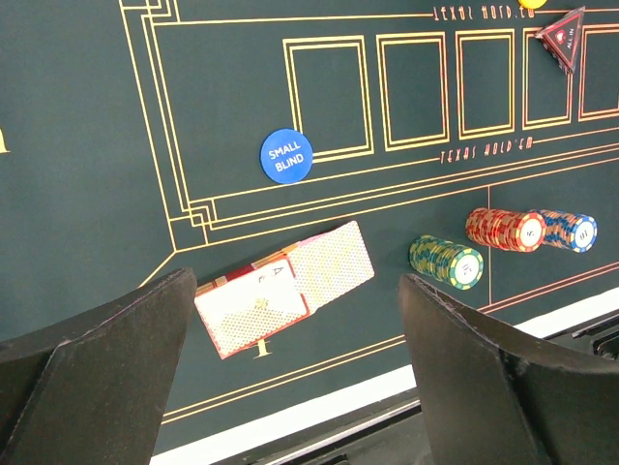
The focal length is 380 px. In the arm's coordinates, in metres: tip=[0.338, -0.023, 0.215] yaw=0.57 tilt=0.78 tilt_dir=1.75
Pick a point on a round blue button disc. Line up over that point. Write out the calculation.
Round blue button disc: pixel (286, 152)
Where the gripper would land: (224, 218)
Offset right in the image ≈ 0.057 m
Offset up in the image ≈ 0.057 m
Image right, in the arm's axes = (cos(yaw), sin(yaw)) = (cos(0.57), sin(0.57)) = (0.842, 0.540)
Image up, in the arm's axes = (-sin(yaw), cos(yaw)) = (-0.540, 0.842)
Move = offset right × image right + offset up × image up = 0.057 × (0.842, 0.540) + 0.057 × (-0.540, 0.842) = (0.017, 0.079) m
Target = tip + move = (0.338, -0.023) + (0.017, 0.079) = (0.355, 0.056) m
Length of the move = √(0.017² + 0.079²) = 0.081 m
Lined up before moving (within 0.02 m)? 0.081 ≥ 0.02, so no
